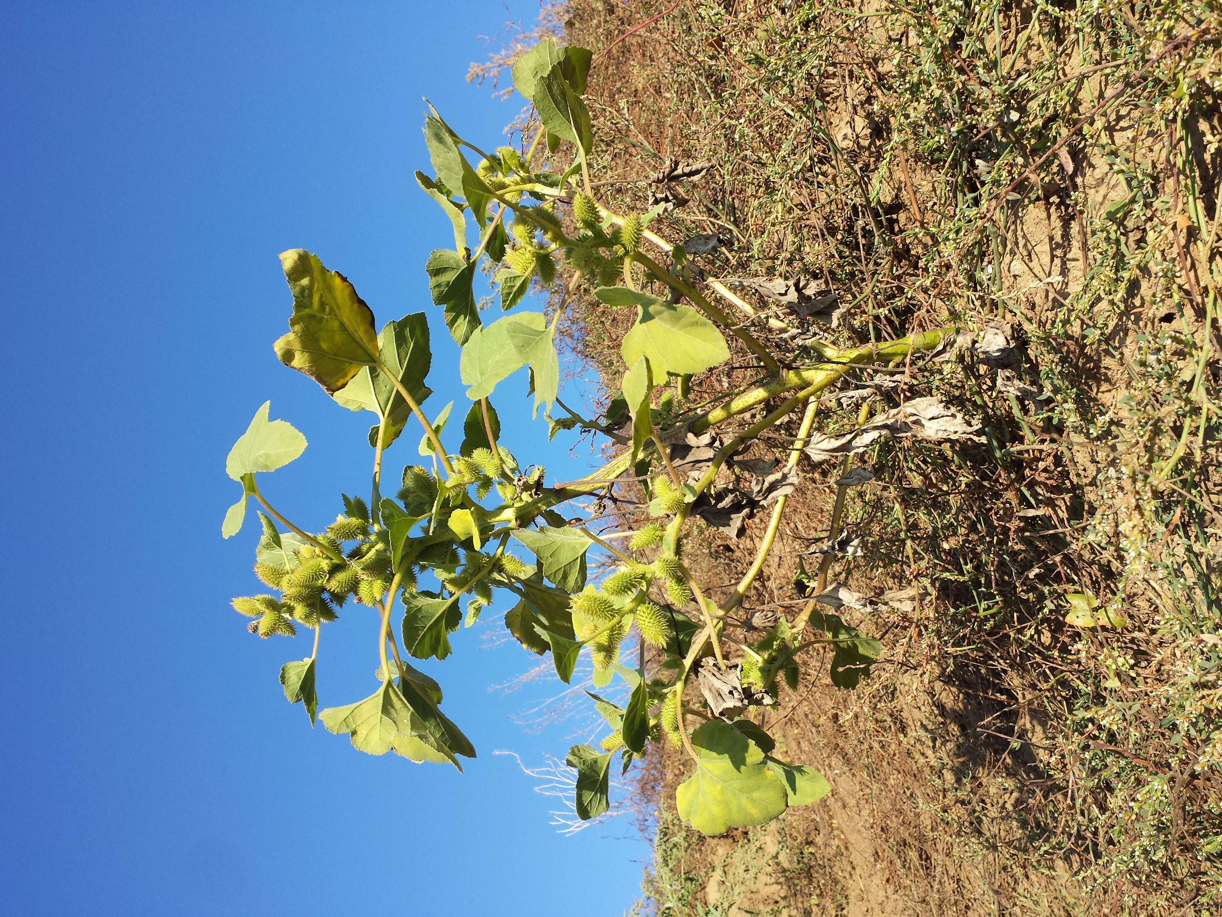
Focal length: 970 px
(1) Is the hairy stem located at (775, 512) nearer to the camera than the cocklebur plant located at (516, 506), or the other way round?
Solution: The cocklebur plant.
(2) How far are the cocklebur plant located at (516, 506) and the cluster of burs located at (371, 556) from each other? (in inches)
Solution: 3.0in.
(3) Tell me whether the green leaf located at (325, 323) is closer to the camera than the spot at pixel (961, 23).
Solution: Yes.
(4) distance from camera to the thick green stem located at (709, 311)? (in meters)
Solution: 0.547m.
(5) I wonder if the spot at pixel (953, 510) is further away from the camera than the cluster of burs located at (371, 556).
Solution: Yes.
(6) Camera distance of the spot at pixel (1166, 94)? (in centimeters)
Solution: 53.4cm.
